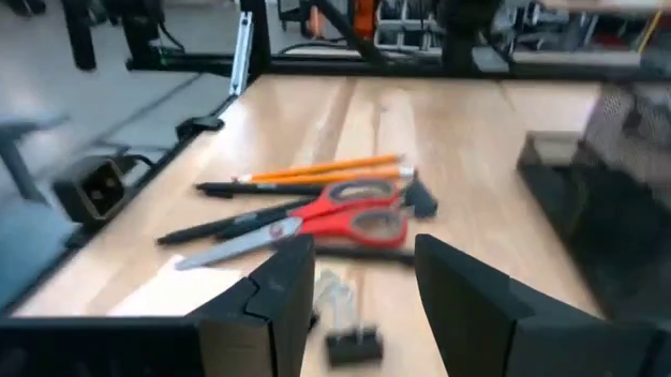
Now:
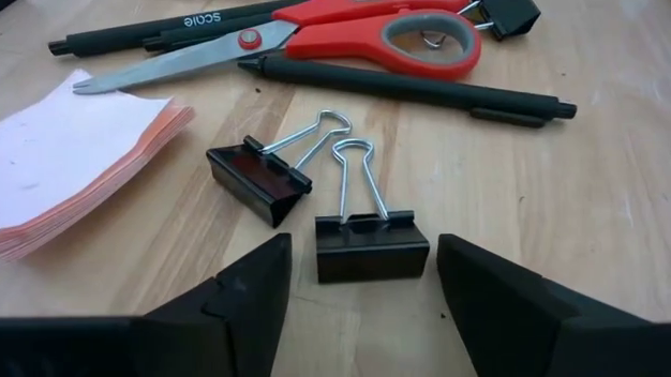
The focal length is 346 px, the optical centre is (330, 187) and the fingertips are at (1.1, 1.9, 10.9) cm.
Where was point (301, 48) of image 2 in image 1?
[306, 233]
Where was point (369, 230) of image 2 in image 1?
[353, 341]
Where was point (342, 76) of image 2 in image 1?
[331, 249]
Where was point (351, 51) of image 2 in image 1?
[335, 233]
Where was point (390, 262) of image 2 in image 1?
[366, 357]
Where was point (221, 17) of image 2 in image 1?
[256, 216]
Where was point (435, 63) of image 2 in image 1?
[382, 238]
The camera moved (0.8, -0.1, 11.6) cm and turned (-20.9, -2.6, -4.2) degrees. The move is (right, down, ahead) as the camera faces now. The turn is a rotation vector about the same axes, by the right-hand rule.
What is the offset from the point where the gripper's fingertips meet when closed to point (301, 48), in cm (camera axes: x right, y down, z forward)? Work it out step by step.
In image 1: (306, 233)
Lens distortion: small
Without the rotation = (306, 233) rotated by (20.9, 2.6, 4.2) degrees = (323, 104)
Shift in y = 104 - 48 = 56 px
Pixels from centre = 104 - 187 = -83 px
Depth = (focal length * move down - pixels from centre * move ahead) / shift = (346 * (-0.1) - (-83) * 11.6) / 56 = (-34.6 - (-962.8)) / 56 = 928.2 / 56 = 16.6 cm
Right of the camera = (x - centre x) * depth / focal length = (301 - 330) * 16.6 / 346 = -1.4 cm
Down from the camera = (y - centre y) * depth / focal length = (48 - 187) * 16.6 / 346 = -6.7 cm
Offset = (right, down, depth) - fingertips = (-1.4, -6.7, 16.6) - (1.1, 1.9, 10.9) = (-2.5, -8.6, 5.7) cm
Between the fingers? no
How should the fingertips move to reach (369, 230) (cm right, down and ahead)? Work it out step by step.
In image 1: (353, 341)
Lens distortion: small, but the parallax is too slight for a reliable depth
Depth: about 10.8 cm
Right of the camera = (x - centre x) * depth / focal length = (369 - 330) * 10.8 / 346 = 1.2 cm
Down from the camera = (y - centre y) * depth / focal length = (230 - 187) * 10.8 / 346 = 1.3 cm
Offset = (right, down, depth) - fingertips = (1.2, 1.3, 10.8) - (1.1, 1.9, 10.9) = (0.1, -0.6, -0.1) cm
Between the fingers? yes
